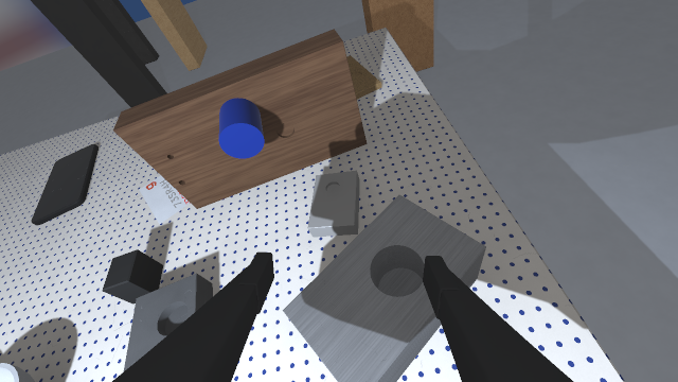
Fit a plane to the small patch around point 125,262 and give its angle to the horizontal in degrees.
0
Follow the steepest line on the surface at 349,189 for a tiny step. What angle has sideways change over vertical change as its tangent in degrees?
90
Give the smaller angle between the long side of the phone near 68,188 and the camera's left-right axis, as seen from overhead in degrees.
66
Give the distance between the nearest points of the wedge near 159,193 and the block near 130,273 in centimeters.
5.9
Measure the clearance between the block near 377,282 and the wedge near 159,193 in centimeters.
21.7
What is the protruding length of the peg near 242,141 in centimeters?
4.0
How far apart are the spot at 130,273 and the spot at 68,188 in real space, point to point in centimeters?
27.4
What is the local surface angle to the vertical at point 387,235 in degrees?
90
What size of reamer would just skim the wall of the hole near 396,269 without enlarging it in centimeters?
3.4
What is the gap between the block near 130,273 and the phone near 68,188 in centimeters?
19.2
